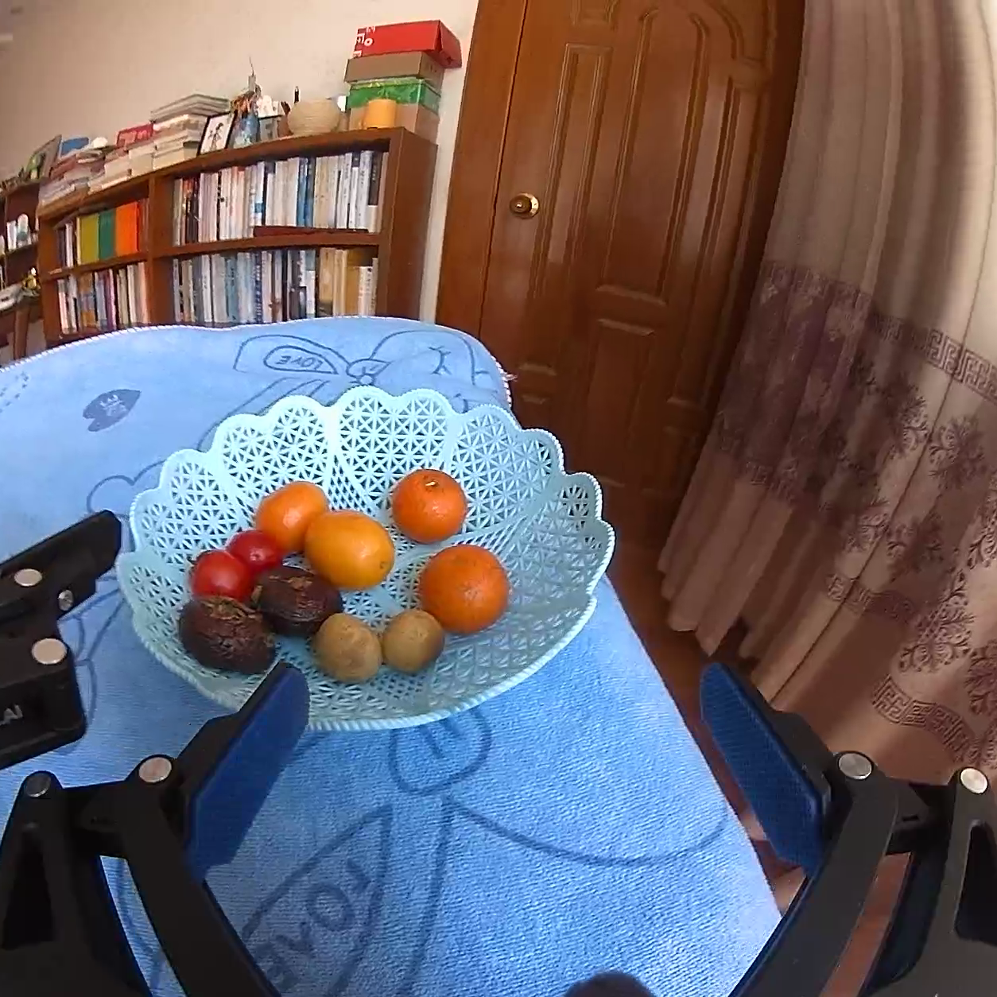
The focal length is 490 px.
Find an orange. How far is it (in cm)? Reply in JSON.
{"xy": [462, 587], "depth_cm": 19.6}
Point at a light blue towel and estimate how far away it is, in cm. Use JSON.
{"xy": [436, 877], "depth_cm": 12.7}
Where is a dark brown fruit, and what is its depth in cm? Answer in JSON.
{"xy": [228, 637], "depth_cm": 14.7}
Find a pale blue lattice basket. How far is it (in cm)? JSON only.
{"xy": [537, 514], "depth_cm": 24.4}
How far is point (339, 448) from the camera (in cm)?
27.5
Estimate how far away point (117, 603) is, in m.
0.187
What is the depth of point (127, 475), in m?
0.259
